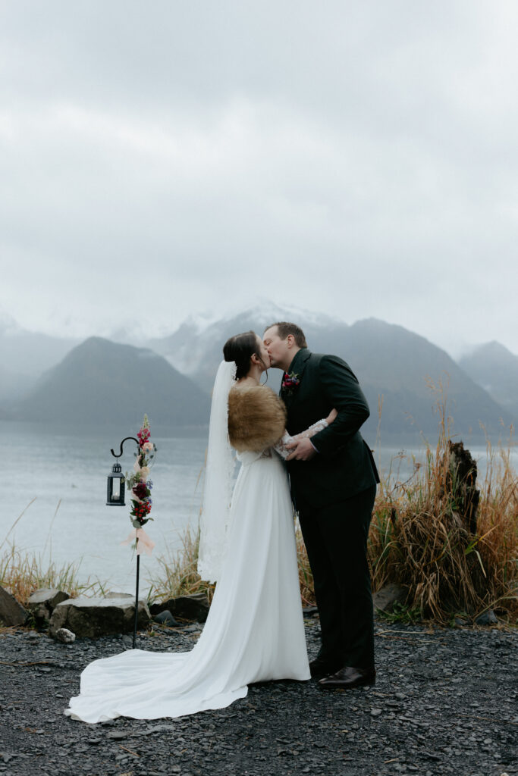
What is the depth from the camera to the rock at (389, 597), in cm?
575.4
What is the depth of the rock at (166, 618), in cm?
569.1
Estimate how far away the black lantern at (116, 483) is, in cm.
494.5
